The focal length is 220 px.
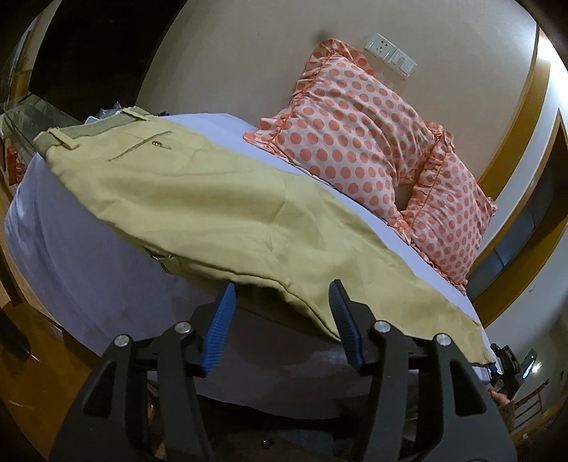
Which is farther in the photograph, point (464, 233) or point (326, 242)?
point (464, 233)

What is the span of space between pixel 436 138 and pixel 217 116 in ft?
2.25

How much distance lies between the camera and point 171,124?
10.00 inches

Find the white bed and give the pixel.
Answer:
(71, 263)

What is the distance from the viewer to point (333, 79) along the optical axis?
48.0cm

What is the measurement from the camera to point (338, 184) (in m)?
0.51

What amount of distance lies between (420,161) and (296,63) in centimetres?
51.5

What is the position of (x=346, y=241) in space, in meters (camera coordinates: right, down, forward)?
(0.088, 0.012, 0.293)

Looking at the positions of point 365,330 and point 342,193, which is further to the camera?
point 342,193

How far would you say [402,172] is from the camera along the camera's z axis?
0.60 meters

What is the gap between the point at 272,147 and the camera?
0.47m

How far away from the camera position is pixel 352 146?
493 mm

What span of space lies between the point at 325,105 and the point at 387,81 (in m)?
0.28

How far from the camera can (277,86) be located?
57.1 centimetres

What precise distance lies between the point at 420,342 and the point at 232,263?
106 mm

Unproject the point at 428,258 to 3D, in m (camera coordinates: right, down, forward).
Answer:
(0.464, 0.085, 0.578)

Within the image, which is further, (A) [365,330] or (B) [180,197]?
(B) [180,197]

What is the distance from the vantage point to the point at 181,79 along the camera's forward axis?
22.16 inches
